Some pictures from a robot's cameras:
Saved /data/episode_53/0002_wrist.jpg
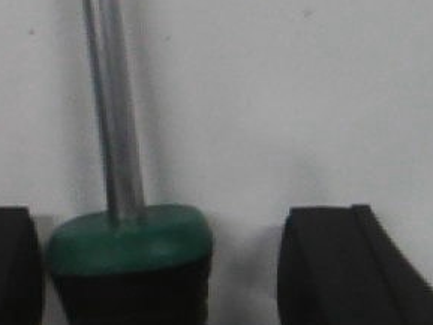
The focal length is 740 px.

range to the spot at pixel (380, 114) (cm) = 13.1
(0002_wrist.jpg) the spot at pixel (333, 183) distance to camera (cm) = 13.2
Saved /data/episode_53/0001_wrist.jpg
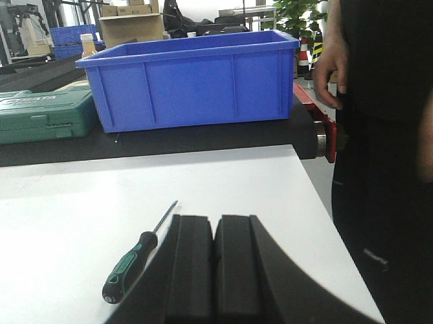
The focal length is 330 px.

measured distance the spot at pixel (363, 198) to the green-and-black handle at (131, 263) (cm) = 58.6
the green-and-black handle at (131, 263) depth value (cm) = 39.0
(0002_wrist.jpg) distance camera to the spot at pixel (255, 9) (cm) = 12.5
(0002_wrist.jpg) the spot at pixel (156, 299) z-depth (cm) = 10.7
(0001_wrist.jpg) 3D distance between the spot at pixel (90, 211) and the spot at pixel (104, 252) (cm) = 12.3
